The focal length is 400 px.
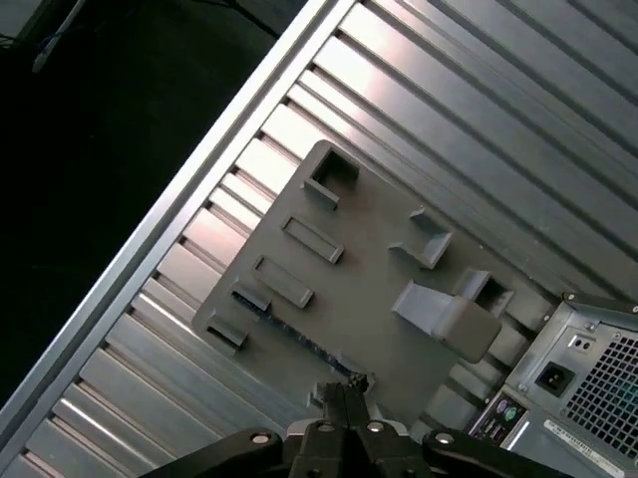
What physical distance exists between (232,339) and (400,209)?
0.603 ft

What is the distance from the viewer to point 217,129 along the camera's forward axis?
359 millimetres

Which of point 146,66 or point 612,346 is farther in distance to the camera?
point 146,66

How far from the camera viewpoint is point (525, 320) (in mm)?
363

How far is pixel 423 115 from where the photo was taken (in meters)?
0.364

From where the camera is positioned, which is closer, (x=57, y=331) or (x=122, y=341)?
(x=122, y=341)

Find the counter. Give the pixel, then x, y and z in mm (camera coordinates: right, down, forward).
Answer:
[478,90], at (151, -144, 366)

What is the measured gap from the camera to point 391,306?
1.161 ft

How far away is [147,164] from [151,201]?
0.111 m

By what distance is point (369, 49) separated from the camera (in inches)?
14.36

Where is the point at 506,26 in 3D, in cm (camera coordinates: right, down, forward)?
(17.8, -20.5, 36.7)

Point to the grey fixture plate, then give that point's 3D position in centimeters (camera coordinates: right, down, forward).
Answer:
(369, 249), at (4.6, 0.5, 35.4)

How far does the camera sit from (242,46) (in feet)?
3.878

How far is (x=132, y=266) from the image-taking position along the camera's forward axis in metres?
0.358

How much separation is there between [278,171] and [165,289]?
0.148 m

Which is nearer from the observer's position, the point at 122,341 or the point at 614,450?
the point at 614,450

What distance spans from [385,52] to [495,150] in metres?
0.138

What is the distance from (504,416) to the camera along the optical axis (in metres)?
0.325

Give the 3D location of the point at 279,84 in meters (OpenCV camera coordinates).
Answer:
(-0.035, -0.148, 0.363)
